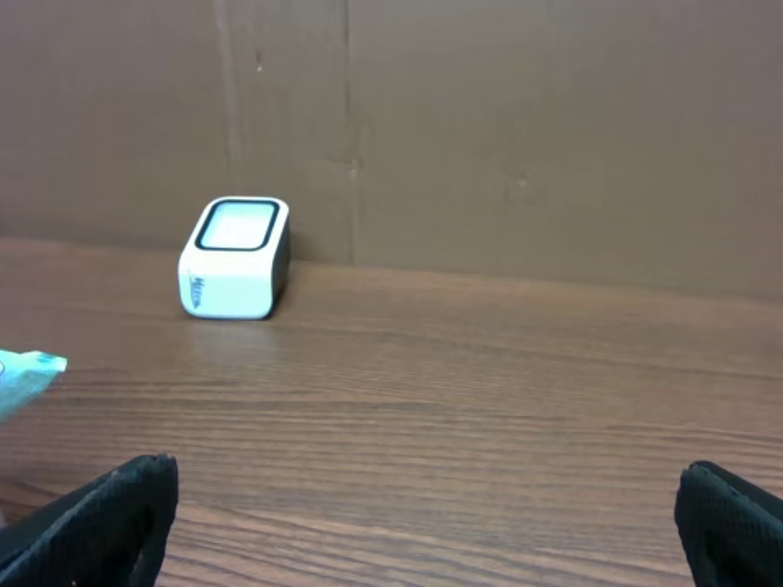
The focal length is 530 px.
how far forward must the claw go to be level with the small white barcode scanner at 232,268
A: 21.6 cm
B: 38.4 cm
B: 38.4 cm

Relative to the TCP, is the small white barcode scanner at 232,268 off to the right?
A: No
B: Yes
A: No

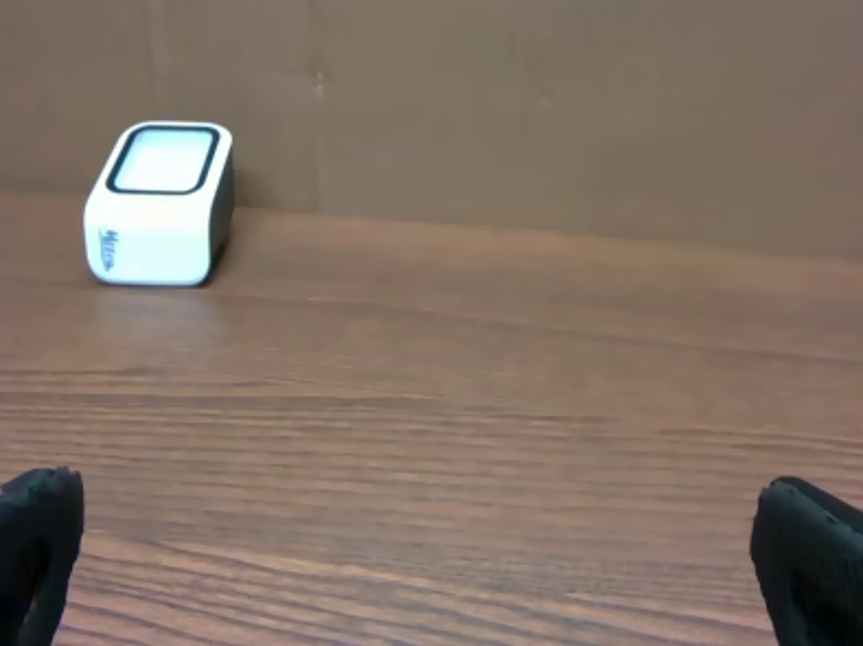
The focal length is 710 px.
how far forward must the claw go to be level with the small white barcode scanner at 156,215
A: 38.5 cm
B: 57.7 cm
A: 38.5 cm

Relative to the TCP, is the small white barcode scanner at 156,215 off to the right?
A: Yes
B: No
B: No

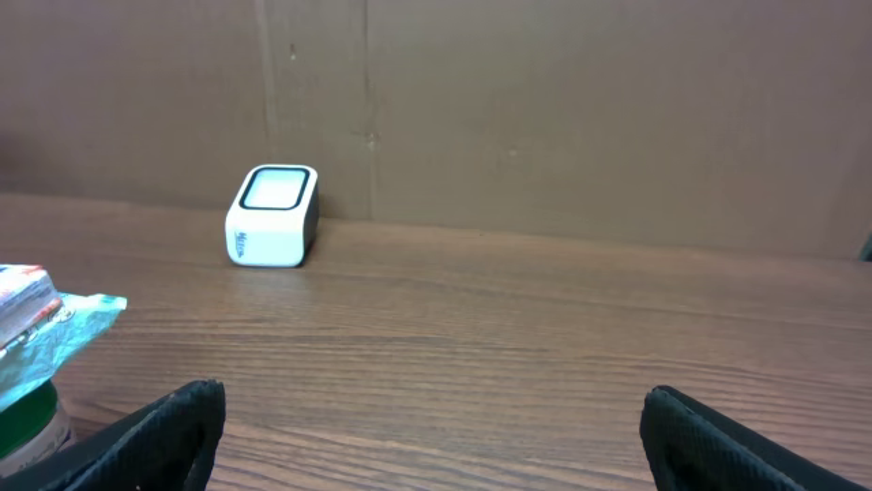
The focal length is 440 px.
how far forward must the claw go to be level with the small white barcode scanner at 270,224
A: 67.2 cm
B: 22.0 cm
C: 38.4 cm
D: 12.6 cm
C: 38.4 cm

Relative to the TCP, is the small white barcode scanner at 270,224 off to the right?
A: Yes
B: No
B: No

